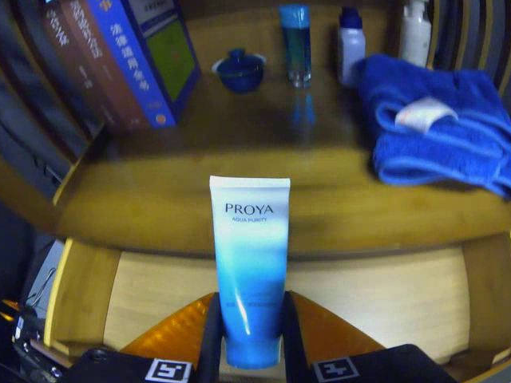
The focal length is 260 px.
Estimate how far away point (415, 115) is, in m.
0.17
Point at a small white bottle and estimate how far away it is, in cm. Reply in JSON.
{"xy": [350, 46], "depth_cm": 26.9}
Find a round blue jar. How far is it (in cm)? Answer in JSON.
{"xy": [239, 71], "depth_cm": 30.5}
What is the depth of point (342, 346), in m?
0.07
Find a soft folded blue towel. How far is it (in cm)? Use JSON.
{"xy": [438, 123], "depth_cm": 17.4}
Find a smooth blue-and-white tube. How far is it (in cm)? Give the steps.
Pixel: (251, 266)
Edge pixels: (216, 273), (286, 273)
Span in pixels = 286 − 216 = 70 px
True span ≈ 3.3 cm
Distance from the camera = focal length × true span / span in pixels = 260 × 3.3 / 70 = 12.3 cm
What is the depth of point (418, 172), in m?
0.20
